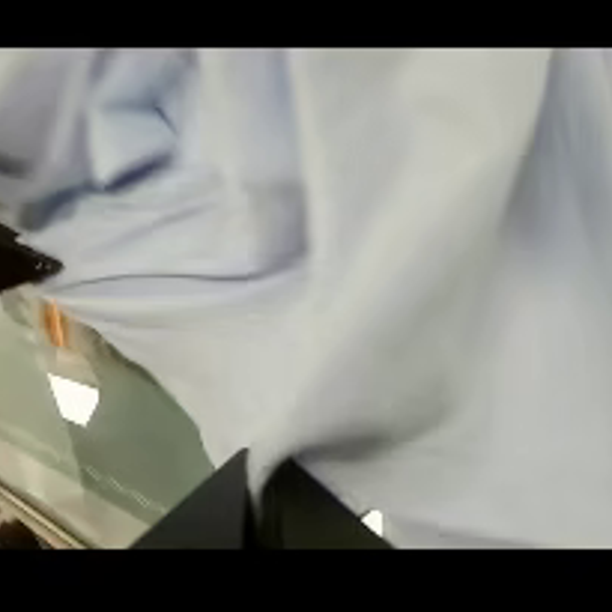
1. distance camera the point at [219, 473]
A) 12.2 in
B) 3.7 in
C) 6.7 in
C
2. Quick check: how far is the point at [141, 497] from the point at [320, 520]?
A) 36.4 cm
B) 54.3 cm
A
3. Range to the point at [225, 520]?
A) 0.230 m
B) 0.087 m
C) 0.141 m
C
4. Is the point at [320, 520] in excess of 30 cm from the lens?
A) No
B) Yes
A
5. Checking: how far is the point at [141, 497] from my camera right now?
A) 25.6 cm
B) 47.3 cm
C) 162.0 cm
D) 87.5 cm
B
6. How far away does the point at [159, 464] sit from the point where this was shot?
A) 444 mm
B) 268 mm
A
